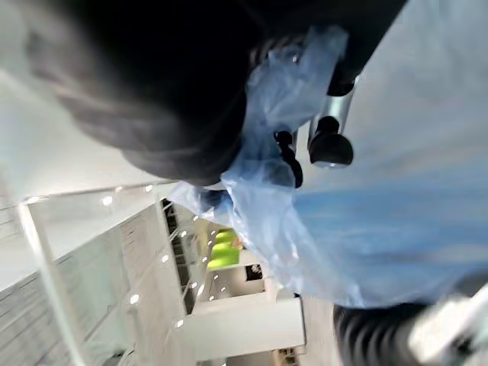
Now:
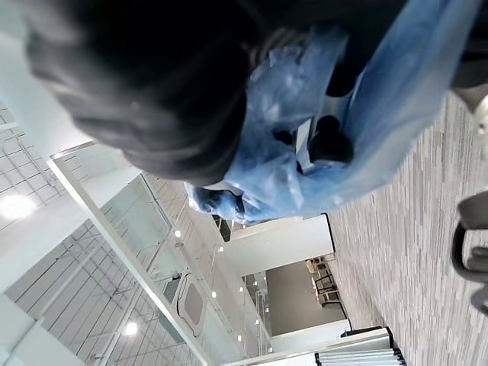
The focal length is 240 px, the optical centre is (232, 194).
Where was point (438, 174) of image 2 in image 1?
hidden
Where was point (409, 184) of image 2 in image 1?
hidden
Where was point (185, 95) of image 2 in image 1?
on the gripper
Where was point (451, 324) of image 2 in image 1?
out of view
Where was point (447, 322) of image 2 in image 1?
out of view
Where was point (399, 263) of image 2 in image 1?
out of view
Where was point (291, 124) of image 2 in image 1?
on the gripper
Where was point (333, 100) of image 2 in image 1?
on the gripper
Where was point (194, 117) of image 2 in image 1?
on the gripper
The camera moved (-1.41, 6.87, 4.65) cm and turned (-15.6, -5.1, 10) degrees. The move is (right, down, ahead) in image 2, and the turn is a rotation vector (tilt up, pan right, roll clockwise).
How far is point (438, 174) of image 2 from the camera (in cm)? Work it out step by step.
In image 1: hidden, so can't triangulate
Depth ≈ 117.9 cm
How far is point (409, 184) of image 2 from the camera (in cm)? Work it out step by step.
In image 1: hidden, so can't triangulate
Depth ≈ 143.8 cm
